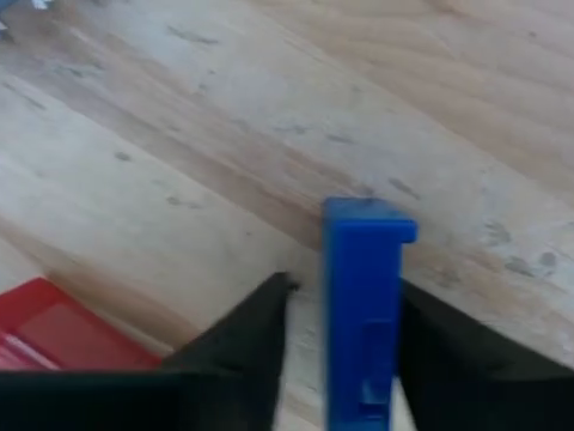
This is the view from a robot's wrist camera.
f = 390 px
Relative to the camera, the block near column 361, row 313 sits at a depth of 8.2 cm.
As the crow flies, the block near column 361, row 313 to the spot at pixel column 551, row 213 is 6.5 cm.
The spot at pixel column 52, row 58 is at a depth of 10.4 cm.
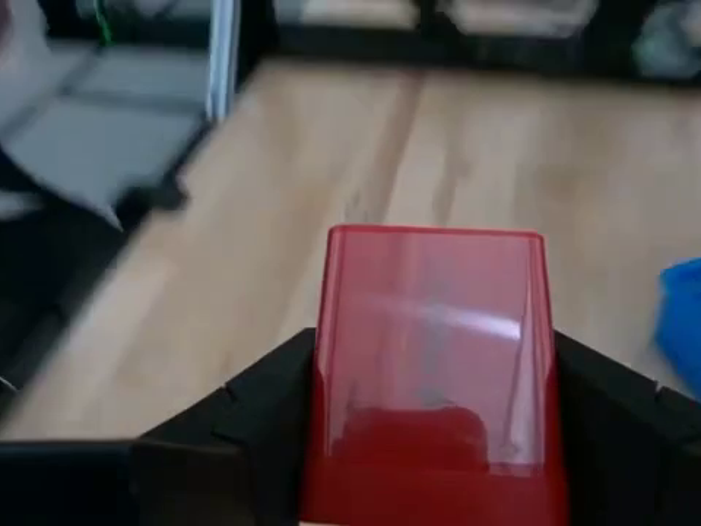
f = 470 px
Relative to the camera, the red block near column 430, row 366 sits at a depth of 8.0 cm.
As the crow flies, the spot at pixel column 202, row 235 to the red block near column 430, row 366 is 30.9 cm.
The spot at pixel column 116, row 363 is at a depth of 29.5 cm.
